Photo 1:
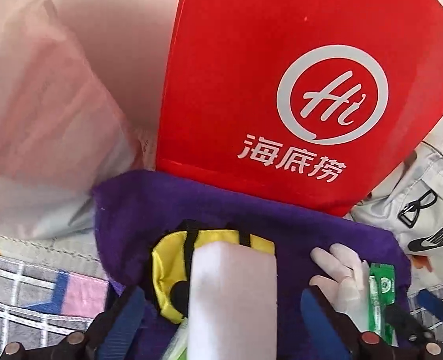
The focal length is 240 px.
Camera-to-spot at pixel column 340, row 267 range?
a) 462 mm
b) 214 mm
b
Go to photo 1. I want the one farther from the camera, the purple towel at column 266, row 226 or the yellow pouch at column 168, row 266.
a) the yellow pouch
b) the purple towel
b
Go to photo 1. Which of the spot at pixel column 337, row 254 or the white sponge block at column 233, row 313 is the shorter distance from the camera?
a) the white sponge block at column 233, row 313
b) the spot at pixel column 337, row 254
a
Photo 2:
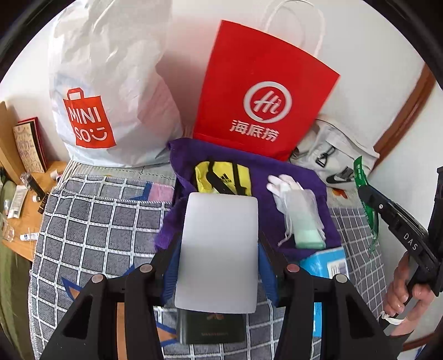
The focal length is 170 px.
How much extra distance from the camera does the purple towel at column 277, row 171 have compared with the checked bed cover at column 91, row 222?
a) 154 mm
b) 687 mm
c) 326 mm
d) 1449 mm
a
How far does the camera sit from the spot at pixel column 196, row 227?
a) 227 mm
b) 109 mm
b
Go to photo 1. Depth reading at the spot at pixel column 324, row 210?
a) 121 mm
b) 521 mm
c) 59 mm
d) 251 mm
d
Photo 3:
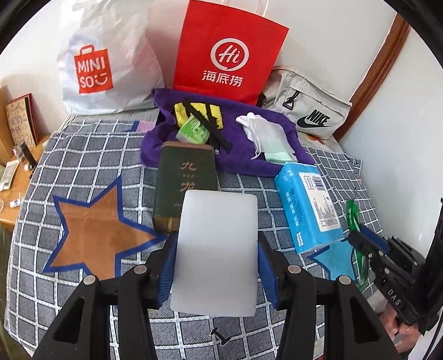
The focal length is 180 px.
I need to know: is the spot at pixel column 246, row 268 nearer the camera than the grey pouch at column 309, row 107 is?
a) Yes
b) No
a
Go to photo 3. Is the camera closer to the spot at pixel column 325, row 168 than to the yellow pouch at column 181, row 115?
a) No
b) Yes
a
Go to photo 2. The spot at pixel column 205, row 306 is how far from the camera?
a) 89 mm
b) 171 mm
a
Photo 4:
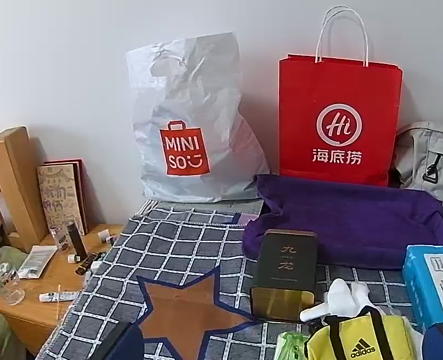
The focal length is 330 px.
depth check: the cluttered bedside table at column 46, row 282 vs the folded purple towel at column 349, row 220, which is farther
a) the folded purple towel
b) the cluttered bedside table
b
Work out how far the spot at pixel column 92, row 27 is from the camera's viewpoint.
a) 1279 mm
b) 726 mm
b
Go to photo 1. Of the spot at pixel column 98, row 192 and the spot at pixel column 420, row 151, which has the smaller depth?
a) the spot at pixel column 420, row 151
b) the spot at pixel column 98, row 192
b
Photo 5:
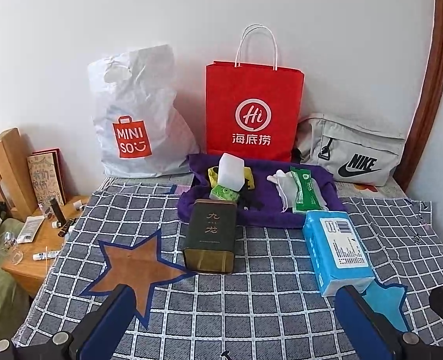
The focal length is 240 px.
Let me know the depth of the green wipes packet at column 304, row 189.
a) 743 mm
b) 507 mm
b
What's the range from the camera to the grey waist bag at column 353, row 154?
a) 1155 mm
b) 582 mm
b
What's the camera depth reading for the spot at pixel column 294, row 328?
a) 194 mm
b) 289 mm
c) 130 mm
b
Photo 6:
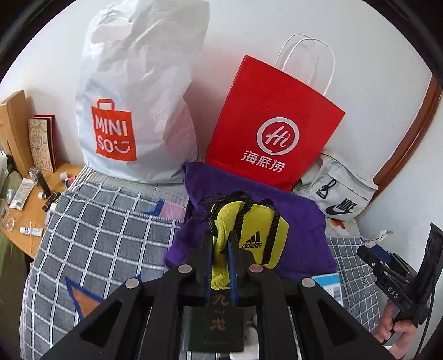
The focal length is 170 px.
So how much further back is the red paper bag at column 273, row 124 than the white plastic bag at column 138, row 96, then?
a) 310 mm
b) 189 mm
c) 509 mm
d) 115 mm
d
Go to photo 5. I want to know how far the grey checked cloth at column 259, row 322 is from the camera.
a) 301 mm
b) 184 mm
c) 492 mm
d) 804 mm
a
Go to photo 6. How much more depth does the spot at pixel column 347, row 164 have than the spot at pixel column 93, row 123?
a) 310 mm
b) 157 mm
b
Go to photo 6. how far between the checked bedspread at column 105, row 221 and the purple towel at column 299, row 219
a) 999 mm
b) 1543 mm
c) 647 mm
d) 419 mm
d
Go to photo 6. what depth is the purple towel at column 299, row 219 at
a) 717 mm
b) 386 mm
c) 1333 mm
b
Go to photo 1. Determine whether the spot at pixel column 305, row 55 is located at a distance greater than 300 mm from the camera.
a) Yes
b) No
b
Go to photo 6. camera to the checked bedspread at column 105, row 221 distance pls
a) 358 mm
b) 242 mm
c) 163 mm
b
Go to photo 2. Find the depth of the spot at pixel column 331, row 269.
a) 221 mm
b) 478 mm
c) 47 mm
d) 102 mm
a
